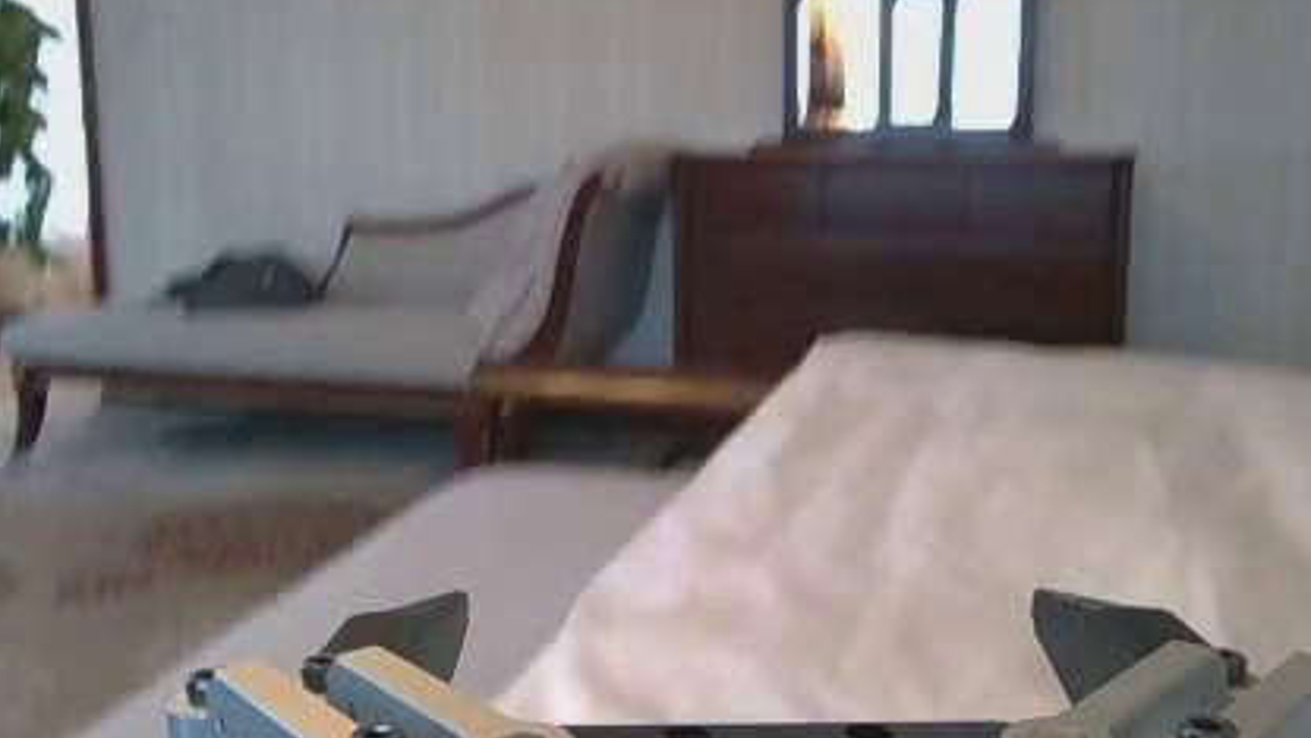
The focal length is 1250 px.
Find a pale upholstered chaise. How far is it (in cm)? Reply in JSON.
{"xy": [531, 275], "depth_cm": 304.7}
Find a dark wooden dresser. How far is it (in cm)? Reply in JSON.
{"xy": [802, 244], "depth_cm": 305.7}
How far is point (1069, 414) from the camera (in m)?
1.251
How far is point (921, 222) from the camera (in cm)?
298.8
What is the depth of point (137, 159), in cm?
387.9
